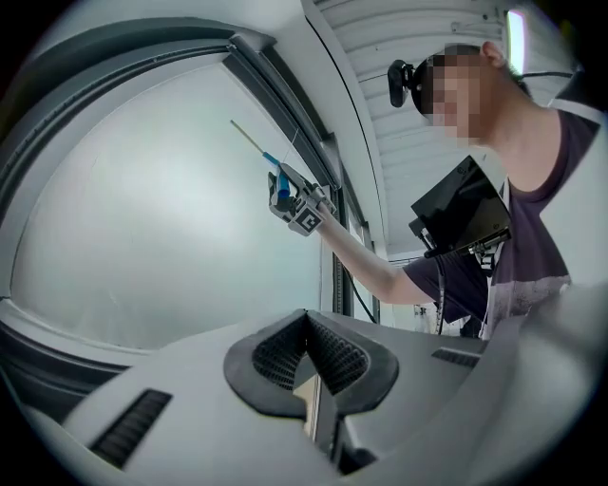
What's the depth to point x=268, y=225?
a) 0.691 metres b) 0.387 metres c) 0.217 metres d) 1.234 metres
b
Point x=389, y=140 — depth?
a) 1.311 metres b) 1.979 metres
a
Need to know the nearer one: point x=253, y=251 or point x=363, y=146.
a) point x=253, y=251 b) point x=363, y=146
a
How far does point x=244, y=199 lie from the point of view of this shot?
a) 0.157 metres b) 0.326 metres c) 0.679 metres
b
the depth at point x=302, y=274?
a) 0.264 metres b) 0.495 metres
b
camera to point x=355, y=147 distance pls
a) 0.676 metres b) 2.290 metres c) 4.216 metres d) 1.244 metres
d
